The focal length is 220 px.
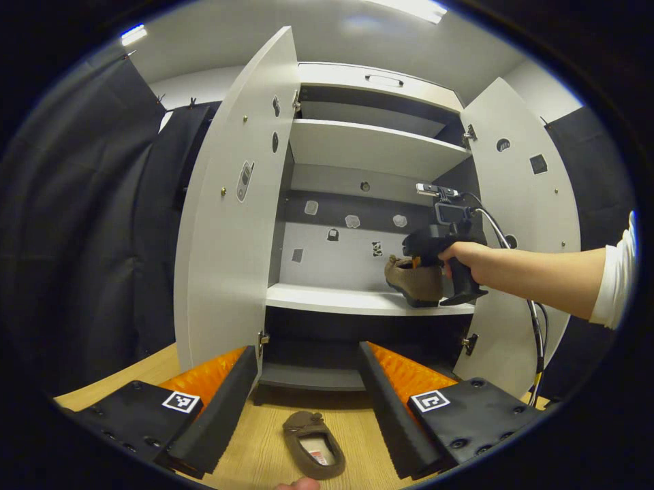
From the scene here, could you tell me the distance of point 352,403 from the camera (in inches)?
16.36

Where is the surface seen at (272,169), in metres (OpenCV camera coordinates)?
(-0.092, -0.149, 0.349)

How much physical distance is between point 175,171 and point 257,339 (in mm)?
1042

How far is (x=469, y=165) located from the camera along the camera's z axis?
0.486 metres

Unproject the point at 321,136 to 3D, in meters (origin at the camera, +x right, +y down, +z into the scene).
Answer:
(-0.009, -0.338, 0.532)

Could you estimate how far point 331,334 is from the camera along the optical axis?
643 millimetres

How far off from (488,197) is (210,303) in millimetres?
582

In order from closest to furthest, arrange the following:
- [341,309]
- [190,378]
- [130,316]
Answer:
1. [190,378]
2. [341,309]
3. [130,316]

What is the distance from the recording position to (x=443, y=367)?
418mm

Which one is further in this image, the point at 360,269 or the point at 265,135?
the point at 360,269

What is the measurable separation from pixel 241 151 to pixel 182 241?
13.5cm

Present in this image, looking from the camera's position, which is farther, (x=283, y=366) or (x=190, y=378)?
(x=283, y=366)

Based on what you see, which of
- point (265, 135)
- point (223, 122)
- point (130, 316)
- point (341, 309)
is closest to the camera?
point (223, 122)

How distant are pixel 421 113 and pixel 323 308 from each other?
2.366 feet

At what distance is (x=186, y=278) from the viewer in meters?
0.134

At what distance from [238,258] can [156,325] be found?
3.163 feet

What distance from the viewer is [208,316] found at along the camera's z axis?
0.165m

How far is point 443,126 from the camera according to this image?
0.582 metres

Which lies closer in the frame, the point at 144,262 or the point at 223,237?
the point at 223,237

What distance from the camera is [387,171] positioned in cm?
70.2

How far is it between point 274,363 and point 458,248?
18.54 inches

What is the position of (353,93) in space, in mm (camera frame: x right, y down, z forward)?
(95, -528, 516)

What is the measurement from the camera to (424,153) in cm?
53.9
